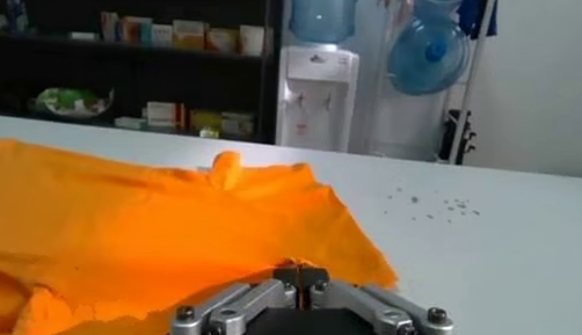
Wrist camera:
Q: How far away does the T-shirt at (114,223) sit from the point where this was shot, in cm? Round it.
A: That's 36 cm.
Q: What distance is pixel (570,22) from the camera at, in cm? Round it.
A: 165 cm or so.
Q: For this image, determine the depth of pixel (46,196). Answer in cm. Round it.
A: About 40 cm from the camera.
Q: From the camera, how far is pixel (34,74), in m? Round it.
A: It's about 1.96 m away.
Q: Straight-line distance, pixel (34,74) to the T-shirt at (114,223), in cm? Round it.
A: The distance is about 206 cm.
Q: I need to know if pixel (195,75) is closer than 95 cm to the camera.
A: No.
